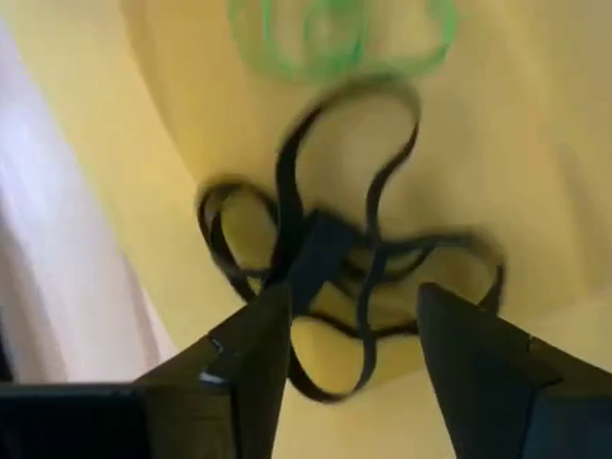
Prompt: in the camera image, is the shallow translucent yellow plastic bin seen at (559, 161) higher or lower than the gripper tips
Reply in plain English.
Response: The shallow translucent yellow plastic bin seen at (559, 161) is higher in the camera image.

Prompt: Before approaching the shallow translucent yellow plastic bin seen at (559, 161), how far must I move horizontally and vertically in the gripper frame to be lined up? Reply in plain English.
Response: It's 3.9 inches to the right and 0.8 inches up in the gripper's frame.

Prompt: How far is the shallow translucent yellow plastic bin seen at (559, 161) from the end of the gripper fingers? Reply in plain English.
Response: About 5.5 inches.

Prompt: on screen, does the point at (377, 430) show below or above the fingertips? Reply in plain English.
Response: In the photo, the point at (377, 430) is below the fingertips.

